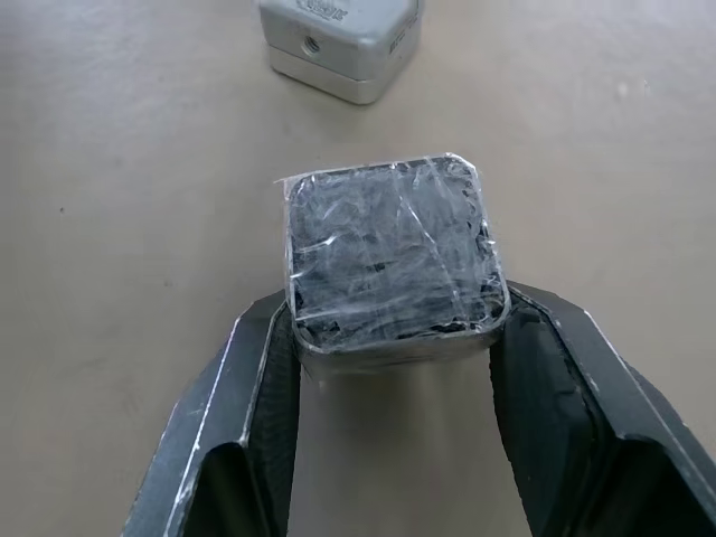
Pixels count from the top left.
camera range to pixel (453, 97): 14.9cm
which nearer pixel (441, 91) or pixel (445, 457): Pixel (445, 457)
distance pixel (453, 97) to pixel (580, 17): 7.2cm
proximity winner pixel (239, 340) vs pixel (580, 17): Pixel (239, 340)
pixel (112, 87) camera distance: 15.0cm
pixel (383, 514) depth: 8.4cm
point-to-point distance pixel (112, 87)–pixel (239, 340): 12.4cm
